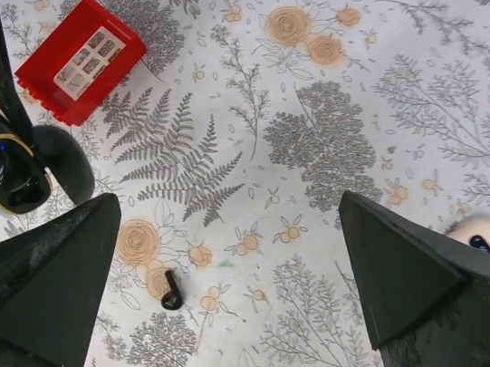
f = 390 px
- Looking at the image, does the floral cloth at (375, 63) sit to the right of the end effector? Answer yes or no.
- Yes.
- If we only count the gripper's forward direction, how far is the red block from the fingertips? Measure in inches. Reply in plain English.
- It's 9.2 inches.
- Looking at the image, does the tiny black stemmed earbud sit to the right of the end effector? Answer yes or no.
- No.
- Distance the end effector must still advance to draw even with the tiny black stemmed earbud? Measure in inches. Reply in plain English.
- It's 1.2 inches.
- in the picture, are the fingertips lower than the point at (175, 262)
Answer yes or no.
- No.
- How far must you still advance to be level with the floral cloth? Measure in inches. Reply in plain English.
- It's 8.0 inches.
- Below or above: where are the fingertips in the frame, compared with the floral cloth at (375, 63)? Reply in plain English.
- In the frame, the fingertips are below the floral cloth at (375, 63).
